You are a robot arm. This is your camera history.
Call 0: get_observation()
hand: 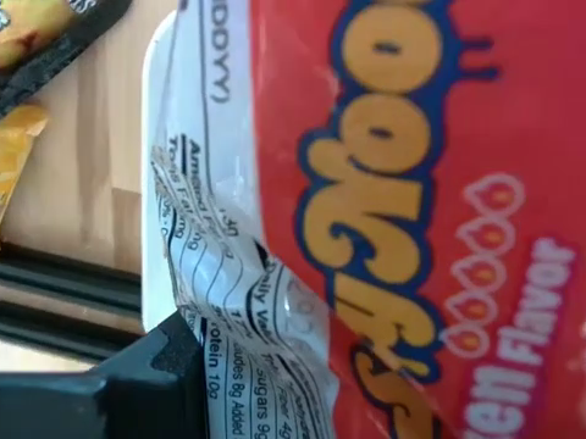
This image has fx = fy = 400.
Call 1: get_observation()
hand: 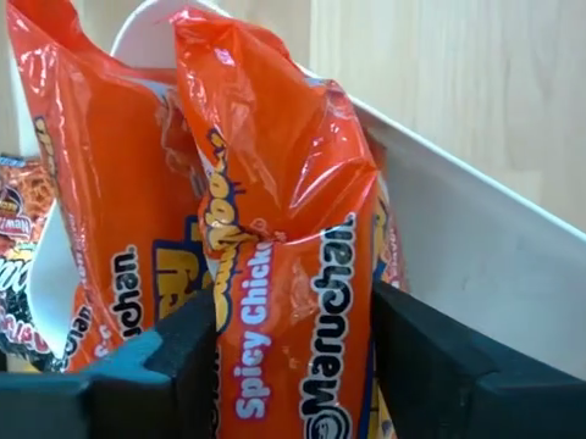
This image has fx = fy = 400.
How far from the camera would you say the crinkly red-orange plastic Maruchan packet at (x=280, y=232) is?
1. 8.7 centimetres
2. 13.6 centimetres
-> 1.
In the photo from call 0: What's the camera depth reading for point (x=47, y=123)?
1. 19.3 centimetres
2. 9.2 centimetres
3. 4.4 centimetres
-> 1.
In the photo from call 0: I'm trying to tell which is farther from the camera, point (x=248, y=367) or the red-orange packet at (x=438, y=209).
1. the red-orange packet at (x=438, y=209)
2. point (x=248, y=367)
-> 2.
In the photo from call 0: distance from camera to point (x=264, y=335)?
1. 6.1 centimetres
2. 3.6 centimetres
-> 1.
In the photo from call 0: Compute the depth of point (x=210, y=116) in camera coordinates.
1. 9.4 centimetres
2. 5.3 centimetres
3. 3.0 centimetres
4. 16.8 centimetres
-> 2.
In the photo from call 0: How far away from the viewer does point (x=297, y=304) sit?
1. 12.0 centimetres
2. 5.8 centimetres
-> 2.
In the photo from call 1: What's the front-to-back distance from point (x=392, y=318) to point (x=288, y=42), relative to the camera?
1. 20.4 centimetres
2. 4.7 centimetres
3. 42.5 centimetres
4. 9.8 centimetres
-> 4.
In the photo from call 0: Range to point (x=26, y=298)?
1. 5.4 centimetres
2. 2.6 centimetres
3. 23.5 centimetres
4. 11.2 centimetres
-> 3.
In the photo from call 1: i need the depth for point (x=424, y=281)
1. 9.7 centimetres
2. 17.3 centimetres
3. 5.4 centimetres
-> 2.
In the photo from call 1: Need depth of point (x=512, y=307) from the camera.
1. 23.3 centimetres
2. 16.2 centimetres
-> 2.
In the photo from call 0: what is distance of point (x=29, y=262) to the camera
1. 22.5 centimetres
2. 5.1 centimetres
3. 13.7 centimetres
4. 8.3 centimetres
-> 1.
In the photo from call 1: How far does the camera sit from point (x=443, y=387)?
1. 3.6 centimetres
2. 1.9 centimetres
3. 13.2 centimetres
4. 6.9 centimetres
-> 4.
